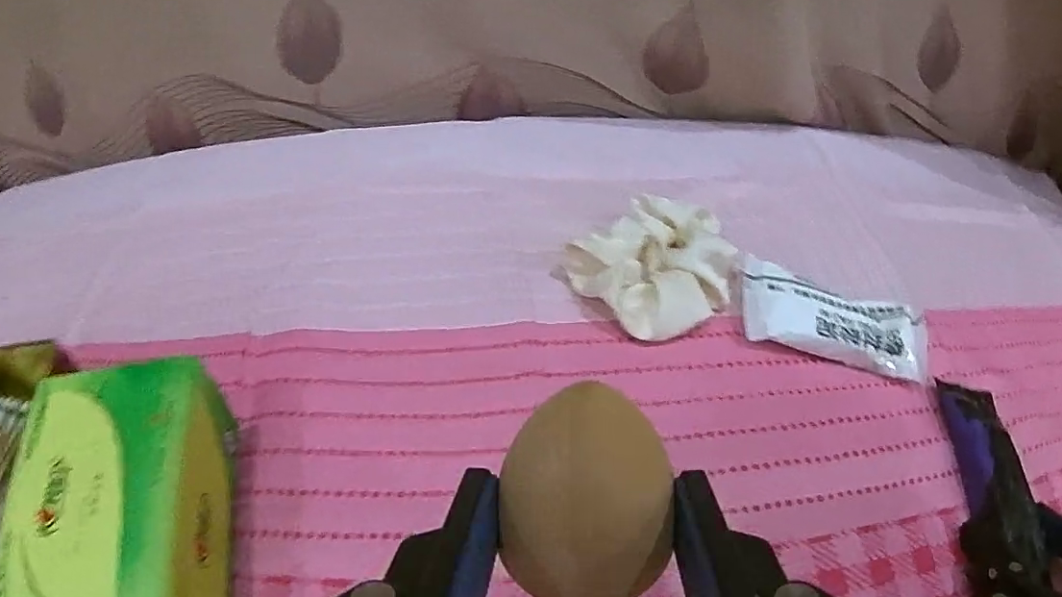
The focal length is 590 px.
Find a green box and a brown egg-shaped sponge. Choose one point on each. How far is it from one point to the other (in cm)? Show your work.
Green box: pixel (114, 524), depth ≈ 14.4 cm
Brown egg-shaped sponge: pixel (584, 488), depth ≈ 10.5 cm
Difference in the image plane ≈ 16.3 cm
Depth difference = 14.4 − 10.5 = 3.9 cm
Straight-line distance = √(difference in the image plane² + depth difference²) = √(16.3² + 3.9²) = 16.8 cm
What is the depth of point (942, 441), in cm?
26.9
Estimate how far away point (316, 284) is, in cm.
31.3
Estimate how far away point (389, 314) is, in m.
0.303
